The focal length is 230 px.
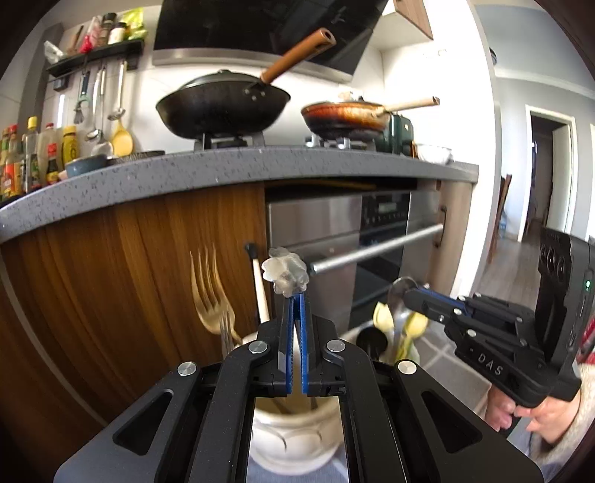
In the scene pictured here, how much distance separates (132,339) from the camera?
27.3cm

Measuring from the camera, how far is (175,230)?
27.4 cm

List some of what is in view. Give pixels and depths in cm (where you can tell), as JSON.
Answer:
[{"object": "grey counter", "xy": [238, 167], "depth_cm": 26.7}, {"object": "brown pan", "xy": [346, 115], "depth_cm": 59.6}, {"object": "black wok", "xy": [223, 104], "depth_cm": 38.8}, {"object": "cream jar", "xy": [294, 442], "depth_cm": 10.6}, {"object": "wooden stick", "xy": [260, 294]}, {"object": "gold fork", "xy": [212, 301], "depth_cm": 33.4}]

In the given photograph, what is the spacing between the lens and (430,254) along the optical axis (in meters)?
0.701

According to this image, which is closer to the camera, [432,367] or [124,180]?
[124,180]

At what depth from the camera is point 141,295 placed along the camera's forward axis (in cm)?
26.8

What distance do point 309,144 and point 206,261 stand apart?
1.163 ft

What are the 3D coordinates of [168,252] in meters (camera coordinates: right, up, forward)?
(-0.176, -0.009, 0.276)

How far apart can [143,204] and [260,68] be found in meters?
0.835

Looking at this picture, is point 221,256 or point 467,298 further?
point 221,256

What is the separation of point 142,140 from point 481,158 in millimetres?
1404

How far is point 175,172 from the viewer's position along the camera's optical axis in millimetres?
228

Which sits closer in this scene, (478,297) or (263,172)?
(478,297)

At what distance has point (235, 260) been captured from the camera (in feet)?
1.105

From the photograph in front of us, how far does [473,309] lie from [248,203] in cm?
30.2

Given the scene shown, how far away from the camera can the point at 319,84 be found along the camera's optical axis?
0.888 metres

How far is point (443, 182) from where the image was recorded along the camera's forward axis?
63.0 cm

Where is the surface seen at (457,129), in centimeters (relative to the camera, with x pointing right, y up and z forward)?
(78.1, 56.6, 80.5)
